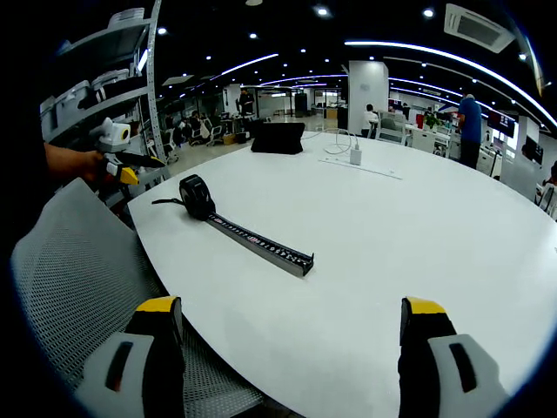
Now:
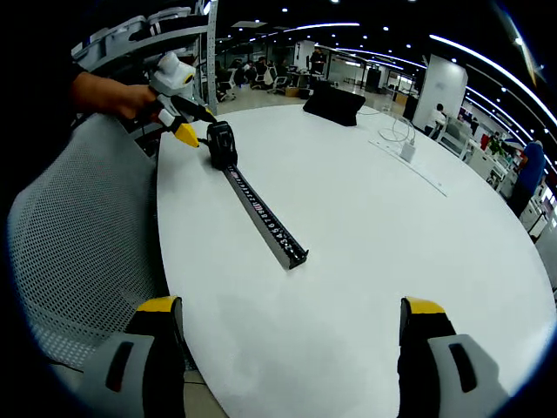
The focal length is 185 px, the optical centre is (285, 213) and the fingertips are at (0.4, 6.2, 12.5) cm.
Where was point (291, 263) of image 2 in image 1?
[304, 270]
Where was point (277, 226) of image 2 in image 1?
[277, 248]
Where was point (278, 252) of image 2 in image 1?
[287, 266]
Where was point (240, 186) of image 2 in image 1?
[228, 228]
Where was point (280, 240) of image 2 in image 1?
[286, 257]
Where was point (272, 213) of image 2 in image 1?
[268, 239]
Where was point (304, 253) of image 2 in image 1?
[310, 258]
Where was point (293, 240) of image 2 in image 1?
[297, 252]
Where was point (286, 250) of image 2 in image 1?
[294, 262]
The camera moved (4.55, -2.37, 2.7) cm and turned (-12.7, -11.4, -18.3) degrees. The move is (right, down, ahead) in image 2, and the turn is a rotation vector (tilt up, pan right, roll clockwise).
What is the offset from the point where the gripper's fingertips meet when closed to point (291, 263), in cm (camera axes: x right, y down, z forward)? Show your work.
In image 1: (304, 270)
Lens distortion: small
With the camera's turn undone = (304, 270) rotated by (12.7, 11.4, 18.3) degrees = (328, 238)
Shift in x = 328 - 291 = 37 px
Pixels from centre = 328 - 285 = 43 px
Depth = (focal length * move right - pixels from centre * move ahead) / shift = (185 * 4.55 - 43 * 2.7) / 37 = (841.75 - 116.1) / 37 = 725.65 / 37 = 19.6 cm
Right of the camera = (x - centre x) * depth / focal length = (291 - 285) * 19.6 / 185 = 0.6 cm
Down from the camera = (y - centre y) * depth / focal length = (263 - 213) * 19.6 / 185 = 5.3 cm
From the fingertips = (right, down, depth) - fingertips = (0.6, 5.3, 19.6) - (0.4, 6.2, 12.5) = (0.2, -0.9, 7.1) cm
If I closed now, would that point be between the fingertips? no
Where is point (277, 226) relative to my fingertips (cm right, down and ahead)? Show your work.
In image 1: (277, 248)
Lens distortion: small
With the camera's turn undone = (277, 248) rotated by (12.7, 11.4, 18.3) degrees = (309, 209)
Shift in x = 309 - 277 = 32 px
Pixels from centre = 309 - 285 = 24 px
Depth = (focal length * move right - pixels from centre * move ahead) / shift = (185 * 4.55 - 24 * 2.7) / 32 = (841.75 - 64.8) / 32 = 776.95 / 32 = 24.3 cm
Right of the camera = (x - centre x) * depth / focal length = (277 - 285) * 24.3 / 185 = -1.1 cm
Down from the camera = (y - centre y) * depth / focal length = (226 - 213) * 24.3 / 185 = 1.7 cm
From the fingertips = (right, down, depth) - fingertips = (-1.1, 1.7, 24.3) - (0.4, 6.2, 12.5) = (-1.5, -4.5, 11.8) cm
If I closed now, would that point be between the fingertips? no
